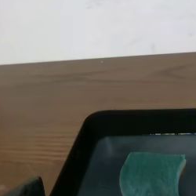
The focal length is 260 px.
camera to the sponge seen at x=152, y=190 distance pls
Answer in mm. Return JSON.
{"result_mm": 247}
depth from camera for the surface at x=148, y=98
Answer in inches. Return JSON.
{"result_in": 17.5}
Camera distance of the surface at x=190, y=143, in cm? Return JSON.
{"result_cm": 32.7}
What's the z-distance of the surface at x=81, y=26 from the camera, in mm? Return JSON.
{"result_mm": 604}
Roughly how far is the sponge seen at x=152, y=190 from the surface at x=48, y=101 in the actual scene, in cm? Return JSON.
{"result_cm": 31.3}
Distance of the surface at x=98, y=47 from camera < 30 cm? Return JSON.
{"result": false}
